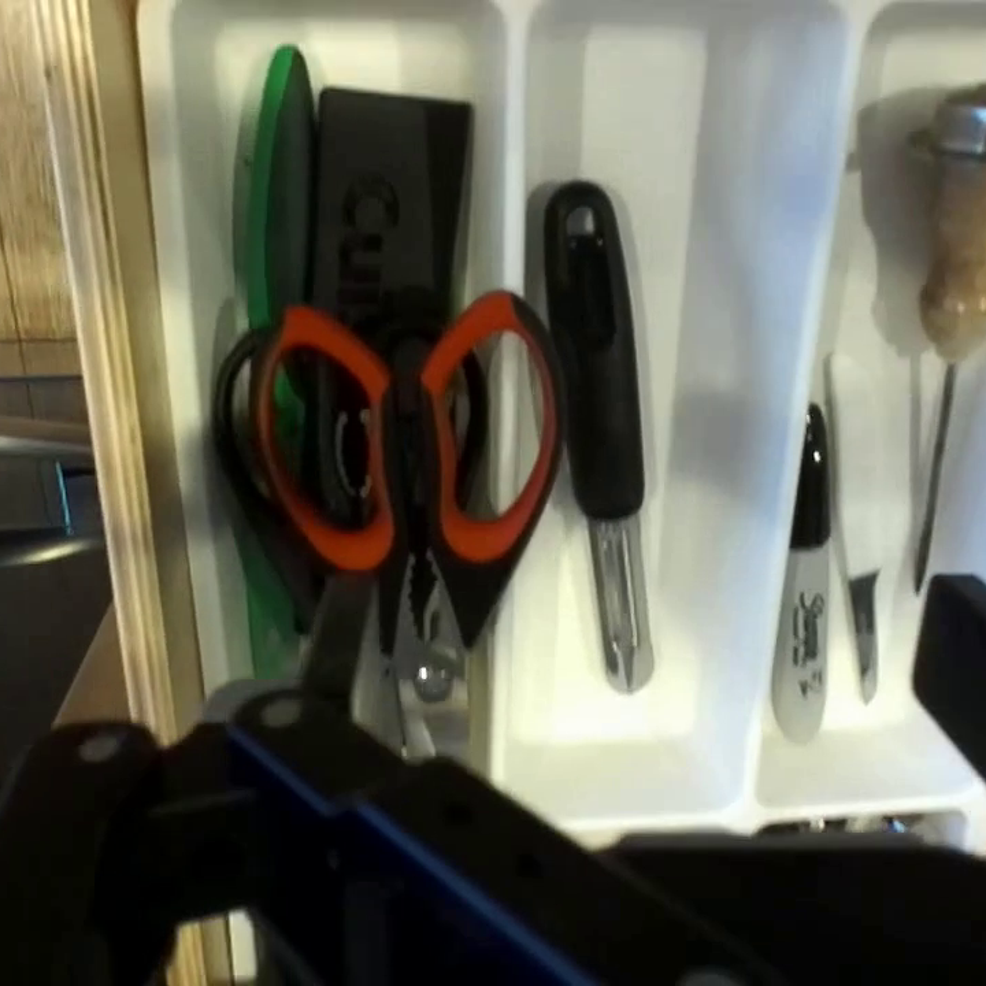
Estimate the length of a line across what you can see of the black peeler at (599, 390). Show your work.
Physical span ≈ 18.2 cm
Opposite edges: (572, 182), (640, 689)
Span in the image = sqrt((640 - 572)^2 + (689 - 182)^2) = 512 px
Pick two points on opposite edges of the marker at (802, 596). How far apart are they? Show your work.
Physical span ≈ 12.8 cm
Opposite edges: (795, 741), (813, 404)
Span in the image = sqrt((813 - 795)^2 + (741 - 404)^2) = 337 px
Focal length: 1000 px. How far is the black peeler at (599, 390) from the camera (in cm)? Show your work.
Depth = focal length * physical span / span in the image = 1000 * 18.2 / 512 = 35.5 cm
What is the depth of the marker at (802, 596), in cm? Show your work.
Depth = focal length * physical span / span in the image = 1000 * 12.8 / 337 = 38.0 cm
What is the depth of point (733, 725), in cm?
35.6
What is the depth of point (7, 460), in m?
0.65
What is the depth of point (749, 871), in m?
0.09
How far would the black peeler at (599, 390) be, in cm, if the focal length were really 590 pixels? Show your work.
Depth = focal length * physical span / span in the image = 590 * 18.2 / 512 = 21.0 cm
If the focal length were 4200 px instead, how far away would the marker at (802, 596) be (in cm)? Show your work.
Depth = focal length * physical span / span in the image = 4200 * 12.8 / 337 = 159.5 cm
